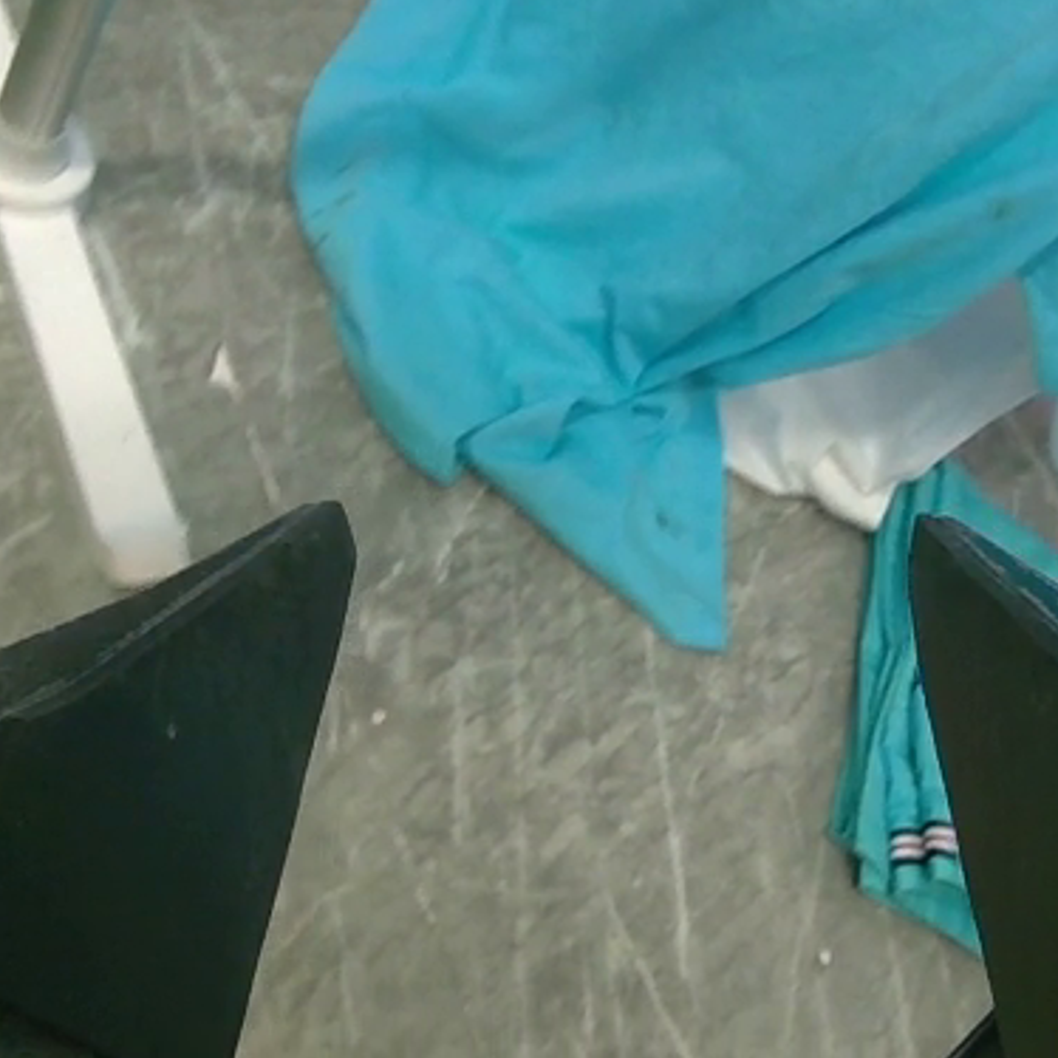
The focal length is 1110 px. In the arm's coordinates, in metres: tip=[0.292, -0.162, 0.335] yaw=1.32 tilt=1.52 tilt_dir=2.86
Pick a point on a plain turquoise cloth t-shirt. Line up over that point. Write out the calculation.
Plain turquoise cloth t-shirt: pixel (804, 29)
Where the gripper would land: (103, 921)
Offset right in the image ≈ 0.155 m
Offset up in the image ≈ 0.375 m
Image right, in the arm's axes = (cos(yaw), sin(yaw)) = (cos(1.32), sin(1.32)) = (0.248, 0.969)
Image up, in the arm's axes = (-sin(yaw), cos(yaw)) = (-0.969, 0.248)
Move = offset right × image right + offset up × image up = 0.155 × (0.248, 0.969) + 0.375 × (-0.969, 0.248) = (-0.325, 0.243) m
New position = tip + move = (0.292, -0.162) + (-0.325, 0.243) = (-0.033, 0.081) m
Length of the move = √((-0.325)² + 0.243²) = 0.406 m
Already lined up (within 0.02 m)? 0.406 ≥ 0.02, so no
